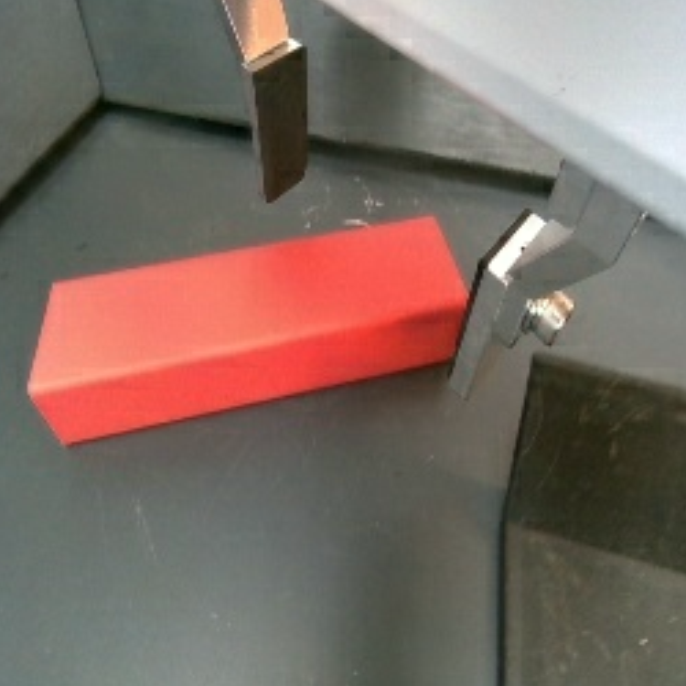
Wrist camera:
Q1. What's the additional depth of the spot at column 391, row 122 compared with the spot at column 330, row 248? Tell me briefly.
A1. 0.07 m, approximately.

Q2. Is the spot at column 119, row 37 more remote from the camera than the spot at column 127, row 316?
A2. yes

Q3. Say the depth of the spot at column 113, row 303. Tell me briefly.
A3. 0.15 m or so.

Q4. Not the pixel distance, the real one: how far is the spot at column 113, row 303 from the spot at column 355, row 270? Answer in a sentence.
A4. It comes to 0.09 m.

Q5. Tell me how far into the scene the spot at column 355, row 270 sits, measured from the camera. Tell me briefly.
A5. Maybe 0.16 m.

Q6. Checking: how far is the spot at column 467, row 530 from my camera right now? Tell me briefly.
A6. 0.14 m from the camera.

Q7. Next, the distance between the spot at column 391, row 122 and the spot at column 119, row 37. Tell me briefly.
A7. Just about 0.17 m.

